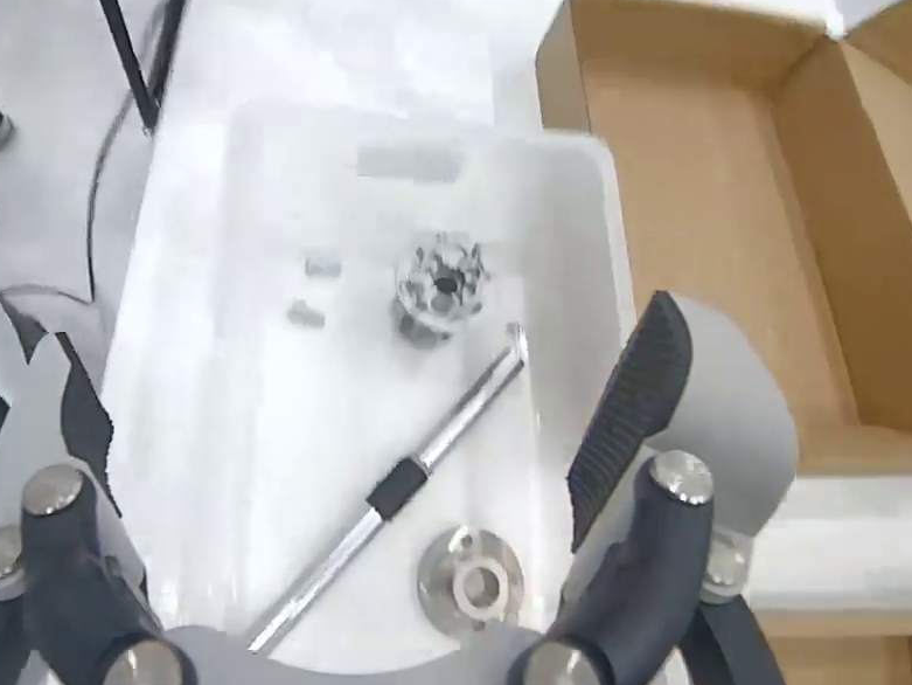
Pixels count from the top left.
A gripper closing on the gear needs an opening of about 4.7 cm.
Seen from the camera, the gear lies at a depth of 30.5 cm.
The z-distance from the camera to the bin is 30.8 cm.
